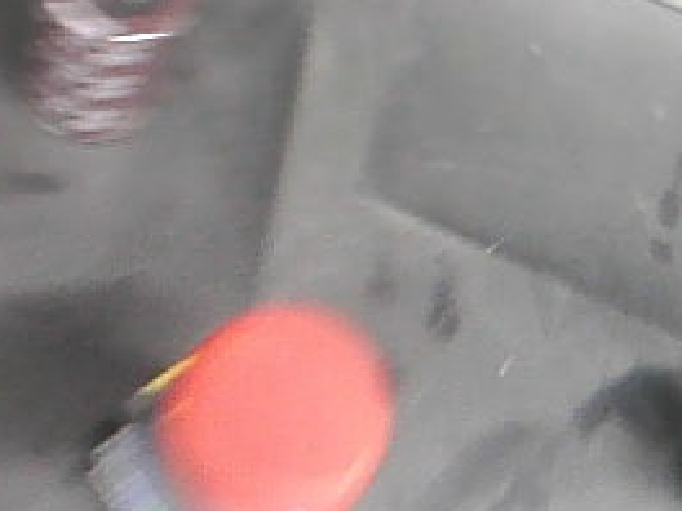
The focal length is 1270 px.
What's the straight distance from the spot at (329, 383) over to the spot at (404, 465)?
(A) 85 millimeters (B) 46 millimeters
A
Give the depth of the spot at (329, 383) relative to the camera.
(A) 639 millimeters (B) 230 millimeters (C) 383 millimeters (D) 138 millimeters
B
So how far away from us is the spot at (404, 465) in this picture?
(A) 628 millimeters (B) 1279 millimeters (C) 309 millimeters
C
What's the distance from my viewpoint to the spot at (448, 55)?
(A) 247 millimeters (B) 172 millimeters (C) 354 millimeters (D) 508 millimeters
C
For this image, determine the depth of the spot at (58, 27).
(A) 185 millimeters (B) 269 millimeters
B
